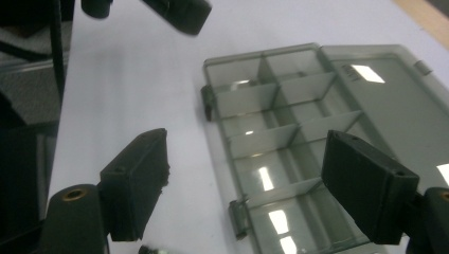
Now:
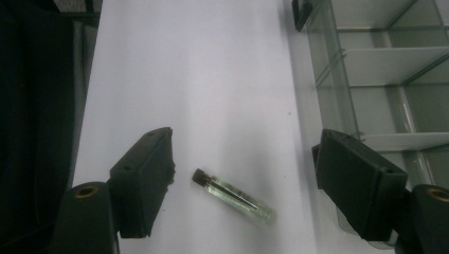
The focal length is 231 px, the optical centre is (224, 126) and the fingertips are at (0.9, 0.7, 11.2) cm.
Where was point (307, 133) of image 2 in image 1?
[225, 198]
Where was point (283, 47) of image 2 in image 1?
[200, 134]
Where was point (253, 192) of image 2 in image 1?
out of view
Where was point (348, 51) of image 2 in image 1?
[232, 137]
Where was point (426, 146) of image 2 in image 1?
[308, 189]
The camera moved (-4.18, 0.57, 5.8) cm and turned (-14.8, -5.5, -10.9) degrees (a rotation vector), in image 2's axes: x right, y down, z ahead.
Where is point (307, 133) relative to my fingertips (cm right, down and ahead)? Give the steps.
Same point in image 1: (225, 198)
Lens distortion: small
Without the rotation = (225, 198) rotated by (14.8, 5.5, 10.9) degrees = (239, 138)
Parallax in x = 239 − 307 = -68 px
Pixels from centre = 239 − 224 = 15 px
Depth = (focal length × move right − pixels from centre × move ahead) / parallax = (231 × (-4.18) − 15 × 5.8) / (-68) = (-965.58 − 87) / (-68) = -1052.58 / (-68) = 15.5 cm
Right of the camera = (x − centre x) × depth / focal length = (307 − 224) × 15.5 / 231 = 5.6 cm
Down from the camera = (y − centre y) × depth / focal length = (133 − 126) × 15.5 / 231 = 0.5 cm
Offset = (right, down, depth) − fingertips = (5.6, 0.5, 15.5) − (0.9, 0.7, 11.2) = (4.7, -0.2, 4.3) cm
Would the fingertips close on that exact spot? no
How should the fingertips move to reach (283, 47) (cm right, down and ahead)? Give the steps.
Same point in image 1: (200, 134)
Lens distortion: small
Without the rotation = (200, 134) rotated by (14.8, 5.5, 10.9) degrees = (227, 71)
Parallax in x = 227 − 283 = -56 px
Pixels from centre = 227 − 224 = 3 px
Depth = (focal length × move right − pixels from centre × move ahead) / parallax = (231 × (-4.18) − 3 × 5.8) / (-56) = (-965.58 − 17.4) / (-56) = -982.98 / (-56) = 17.6 cm
Right of the camera = (x − centre x) × depth / focal length = (283 − 224) × 17.6 / 231 = 4.5 cm
Down from the camera = (y − centre y) × depth / focal length = (47 − 126) × 17.6 / 231 = -6.0 cm
Offset = (right, down, depth) − fingertips = (4.5, -6.0, 17.6) − (0.9, 0.7, 11.2) = (3.6, -6.7, 6.4) cm
Would the fingertips close on that exact spot? no
